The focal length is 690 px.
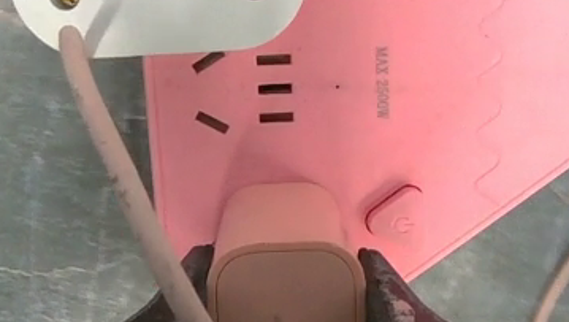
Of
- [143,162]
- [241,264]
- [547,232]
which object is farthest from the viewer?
[547,232]

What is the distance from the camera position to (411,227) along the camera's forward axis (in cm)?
15.7

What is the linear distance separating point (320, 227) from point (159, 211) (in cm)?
4.6

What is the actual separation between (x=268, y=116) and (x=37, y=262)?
83mm

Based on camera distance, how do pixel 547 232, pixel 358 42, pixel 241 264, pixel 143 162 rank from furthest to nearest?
pixel 547 232, pixel 143 162, pixel 358 42, pixel 241 264

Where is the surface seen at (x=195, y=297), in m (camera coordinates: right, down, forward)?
(-0.013, 0.020, 0.102)

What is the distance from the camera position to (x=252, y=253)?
0.375 ft

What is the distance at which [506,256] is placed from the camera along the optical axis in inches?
9.02

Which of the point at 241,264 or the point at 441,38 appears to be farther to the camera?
the point at 441,38

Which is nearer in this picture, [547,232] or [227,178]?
[227,178]

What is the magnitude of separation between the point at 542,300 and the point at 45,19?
7.44 inches

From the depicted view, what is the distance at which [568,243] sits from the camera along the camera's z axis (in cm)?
23.5

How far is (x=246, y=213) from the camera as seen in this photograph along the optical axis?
133 millimetres

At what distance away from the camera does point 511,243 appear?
0.229 m

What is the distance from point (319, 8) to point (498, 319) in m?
0.140

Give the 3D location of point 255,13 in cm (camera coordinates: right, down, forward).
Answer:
(-0.5, -2.8, 13.3)

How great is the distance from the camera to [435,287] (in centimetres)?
22.4

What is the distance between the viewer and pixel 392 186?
15.6 centimetres

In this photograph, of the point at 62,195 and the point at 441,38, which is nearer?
the point at 441,38

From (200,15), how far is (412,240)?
0.070m

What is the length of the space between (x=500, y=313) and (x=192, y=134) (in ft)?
0.454

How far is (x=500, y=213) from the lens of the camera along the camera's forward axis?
159mm

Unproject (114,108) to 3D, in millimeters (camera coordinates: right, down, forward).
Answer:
(-44, -13, 179)
